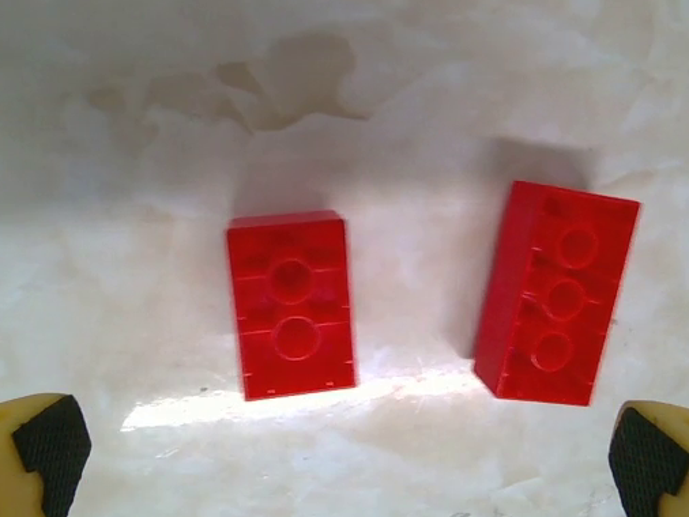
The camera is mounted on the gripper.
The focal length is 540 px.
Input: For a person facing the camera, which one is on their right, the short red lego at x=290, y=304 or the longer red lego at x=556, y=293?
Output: the short red lego
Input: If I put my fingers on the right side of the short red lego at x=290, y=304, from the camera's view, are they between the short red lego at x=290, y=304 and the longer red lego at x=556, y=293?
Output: yes
